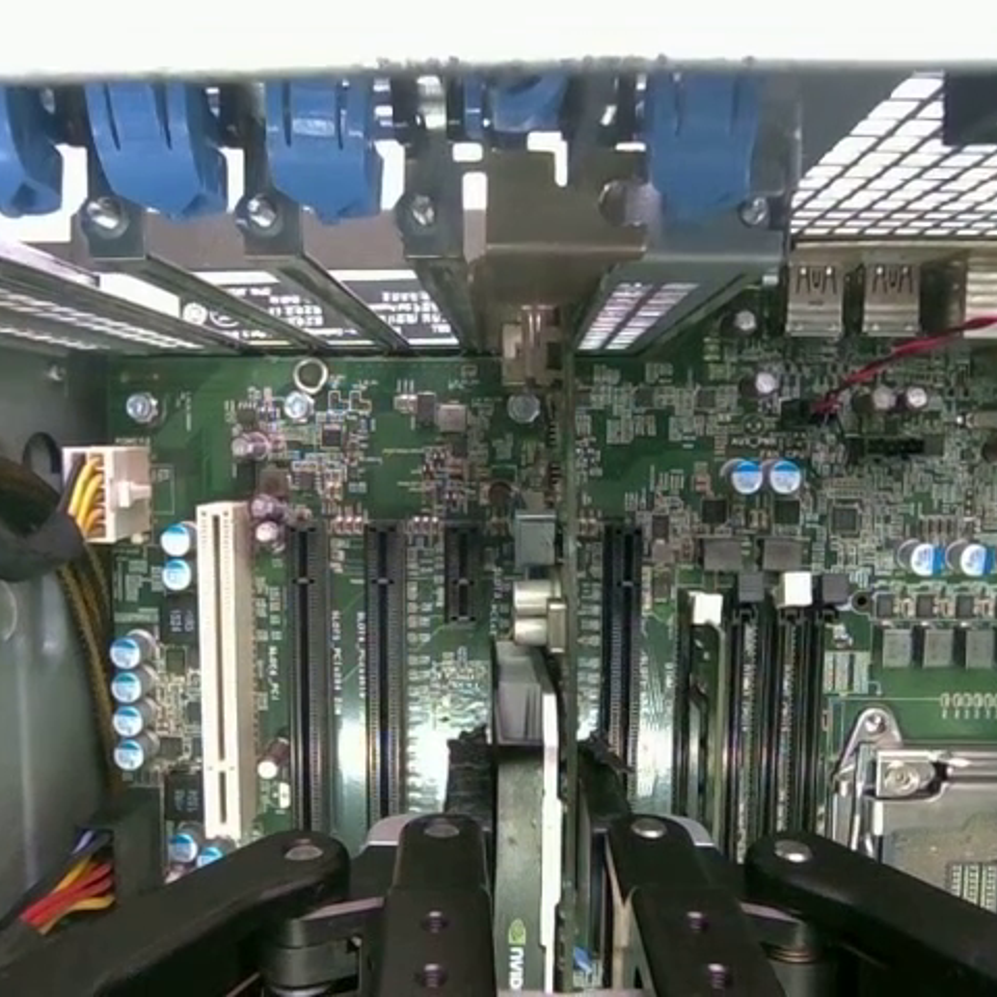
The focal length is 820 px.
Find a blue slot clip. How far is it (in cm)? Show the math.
Position in the image: (325, 133)
Edges: (268, 153), (371, 146)
Size in the image = √((371 - 268)² + (153 - 146)²) = 103 px
Real size ≈ 1.1 cm
Distance = focal length × real size / size in the image = 820 × 1.1 / 103 = 8.8 cm
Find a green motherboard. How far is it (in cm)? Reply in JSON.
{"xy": [908, 480], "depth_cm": 20.8}
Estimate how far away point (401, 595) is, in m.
0.21
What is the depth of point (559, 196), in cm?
10.2
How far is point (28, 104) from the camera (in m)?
0.09
